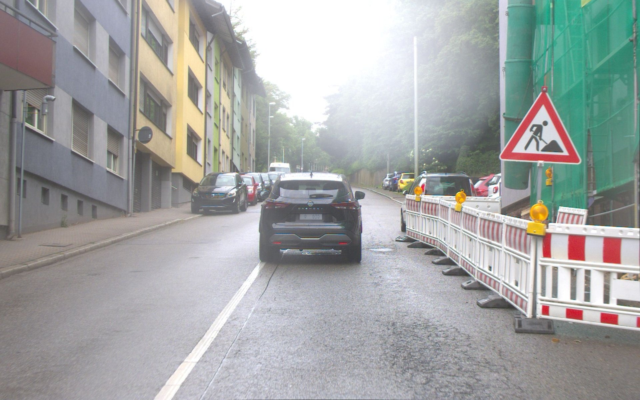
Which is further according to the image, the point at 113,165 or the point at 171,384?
the point at 113,165

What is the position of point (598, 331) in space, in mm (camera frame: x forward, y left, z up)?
(11128, -2730, -1317)

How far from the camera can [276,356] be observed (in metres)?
10.00

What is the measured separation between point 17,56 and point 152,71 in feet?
69.2

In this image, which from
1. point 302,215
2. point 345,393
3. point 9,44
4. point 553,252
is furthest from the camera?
point 9,44

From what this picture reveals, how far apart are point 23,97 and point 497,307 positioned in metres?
14.0

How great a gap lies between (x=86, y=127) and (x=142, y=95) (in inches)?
315

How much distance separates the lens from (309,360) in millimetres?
9763

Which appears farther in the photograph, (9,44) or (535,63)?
(535,63)

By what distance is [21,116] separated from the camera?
2434 centimetres

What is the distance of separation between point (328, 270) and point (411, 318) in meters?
6.69

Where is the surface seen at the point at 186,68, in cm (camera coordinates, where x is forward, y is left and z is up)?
(5047, 578, 558)

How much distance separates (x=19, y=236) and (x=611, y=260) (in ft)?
52.2

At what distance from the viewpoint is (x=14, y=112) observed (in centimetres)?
2386

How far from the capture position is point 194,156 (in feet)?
175

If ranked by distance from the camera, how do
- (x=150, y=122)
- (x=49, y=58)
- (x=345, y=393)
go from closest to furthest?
(x=345, y=393) → (x=49, y=58) → (x=150, y=122)

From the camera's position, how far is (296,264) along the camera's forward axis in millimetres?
19503

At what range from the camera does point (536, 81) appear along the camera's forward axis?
76.4 ft

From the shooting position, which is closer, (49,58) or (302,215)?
(302,215)

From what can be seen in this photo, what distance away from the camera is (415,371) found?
9459mm

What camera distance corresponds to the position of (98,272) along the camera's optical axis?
18360 mm

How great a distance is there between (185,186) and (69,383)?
4433 cm

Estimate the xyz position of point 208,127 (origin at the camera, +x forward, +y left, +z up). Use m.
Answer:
(58.70, 5.60, 3.47)
